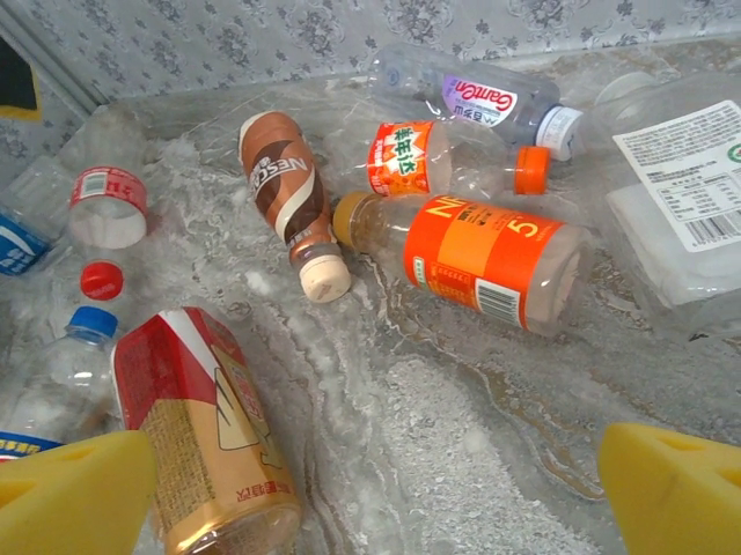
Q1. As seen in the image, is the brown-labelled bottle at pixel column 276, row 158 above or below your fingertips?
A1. Above

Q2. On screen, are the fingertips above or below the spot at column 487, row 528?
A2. Above

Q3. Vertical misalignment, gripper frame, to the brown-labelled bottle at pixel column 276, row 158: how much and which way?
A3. Up: 1.0 cm

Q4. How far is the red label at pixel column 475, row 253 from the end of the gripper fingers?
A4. ~15.1 cm

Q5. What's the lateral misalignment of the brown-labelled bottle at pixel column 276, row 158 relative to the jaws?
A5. Left: 7.0 cm

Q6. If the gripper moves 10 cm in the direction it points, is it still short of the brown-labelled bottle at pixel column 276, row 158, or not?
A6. Yes

